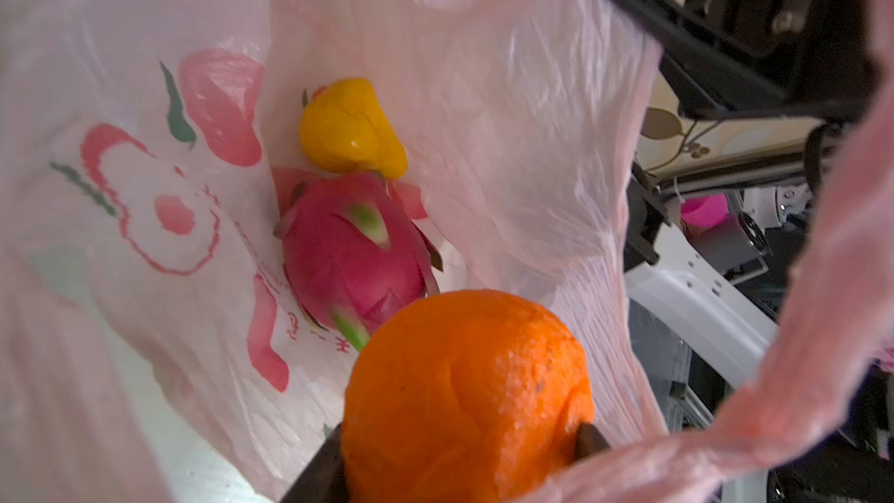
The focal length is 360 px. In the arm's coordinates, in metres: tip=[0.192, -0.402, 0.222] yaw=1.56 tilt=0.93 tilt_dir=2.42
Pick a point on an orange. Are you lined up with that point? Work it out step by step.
Orange: pixel (465, 421)
Where the gripper would land if it went straight down: (462, 447)
Error right in the picture ~ -0.018 m
Error up in the picture ~ 0.014 m
Picture right, in the arm's axes = (cos(yaw), sin(yaw)) = (cos(1.56), sin(1.56)) = (0.011, 1.000)
Picture up, in the arm's axes = (-sin(yaw), cos(yaw)) = (-1.000, 0.011)
Move = error right * picture right + error up * picture up = -0.018 * (0.011, 1.000) + 0.014 * (-1.000, 0.011) = (-0.014, -0.018) m
Target = tip + move = (0.192, -0.402) + (-0.014, -0.018) = (0.178, -0.420) m
Distance to move = sqrt((-0.014)**2 + (-0.018)**2) = 0.023 m
Lined up (within 0.02 m)? 0.023 >= 0.02, so no
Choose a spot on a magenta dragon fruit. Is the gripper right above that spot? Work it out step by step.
Magenta dragon fruit: pixel (352, 256)
Where the gripper would land if it went straight down: (462, 447)
Error right in the picture ~ 0.021 m (measured in the arm's xy plane; from this camera angle, the point appears left of the landing spot)
Error up in the picture ~ 0.061 m
Picture right, in the arm's axes = (cos(yaw), sin(yaw)) = (cos(1.56), sin(1.56)) = (0.011, 1.000)
Picture up, in the arm's axes = (-sin(yaw), cos(yaw)) = (-1.000, 0.011)
Move = error right * picture right + error up * picture up = 0.021 * (0.011, 1.000) + 0.061 * (-1.000, 0.011) = (-0.061, 0.022) m
Target = tip + move = (0.192, -0.402) + (-0.061, 0.022) = (0.131, -0.380) m
Distance to move = sqrt((-0.061)**2 + 0.022**2) = 0.065 m
Lined up (within 0.02 m)? 0.065 >= 0.02, so no
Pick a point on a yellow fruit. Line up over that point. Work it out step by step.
Yellow fruit: pixel (349, 131)
Where the gripper would land if it went straight down: (462, 447)
Error right in the picture ~ 0.028 m (measured in the arm's xy plane; from this camera angle, the point appears left of the landing spot)
Error up in the picture ~ 0.146 m
Picture right, in the arm's axes = (cos(yaw), sin(yaw)) = (cos(1.56), sin(1.56)) = (0.011, 1.000)
Picture up, in the arm's axes = (-sin(yaw), cos(yaw)) = (-1.000, 0.011)
Move = error right * picture right + error up * picture up = 0.028 * (0.011, 1.000) + 0.146 * (-1.000, 0.011) = (-0.146, 0.030) m
Target = tip + move = (0.192, -0.402) + (-0.146, 0.030) = (0.046, -0.372) m
Distance to move = sqrt((-0.146)**2 + 0.030**2) = 0.149 m
Lined up before the move (within 0.02 m)? 0.149 >= 0.02, so no
